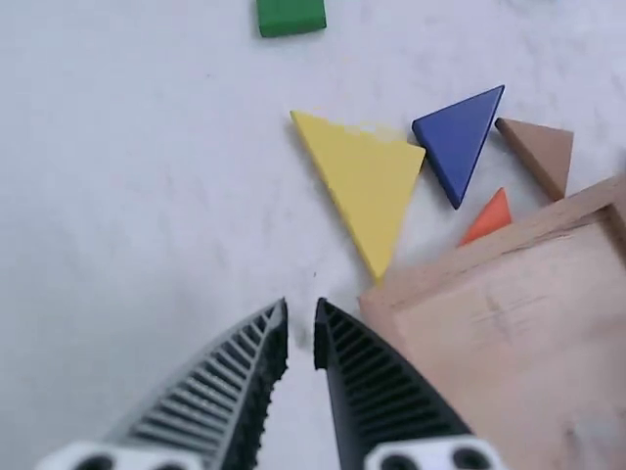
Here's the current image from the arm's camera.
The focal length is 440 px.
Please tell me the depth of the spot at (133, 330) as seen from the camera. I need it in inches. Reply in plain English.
The distance from the camera to the spot at (133, 330) is 7.8 inches.

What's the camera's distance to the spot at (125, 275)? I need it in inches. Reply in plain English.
The picture puts the spot at (125, 275) at a depth of 8.0 inches.

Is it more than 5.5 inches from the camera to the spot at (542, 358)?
Yes

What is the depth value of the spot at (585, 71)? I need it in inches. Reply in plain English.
Looking through the camera, the spot at (585, 71) is about 7.9 inches away.

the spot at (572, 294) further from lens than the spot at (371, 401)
Yes

